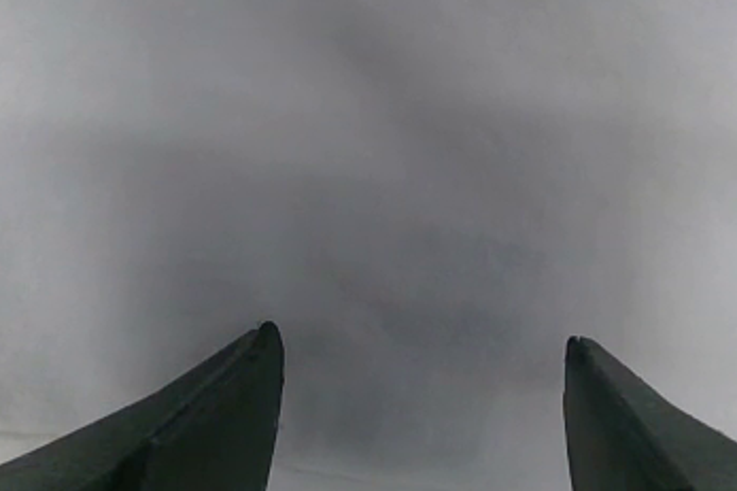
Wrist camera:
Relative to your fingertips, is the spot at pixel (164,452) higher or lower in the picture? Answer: lower
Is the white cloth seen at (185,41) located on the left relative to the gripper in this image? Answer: yes
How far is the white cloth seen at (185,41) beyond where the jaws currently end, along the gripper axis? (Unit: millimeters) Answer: 32
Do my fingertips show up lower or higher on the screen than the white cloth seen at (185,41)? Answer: lower
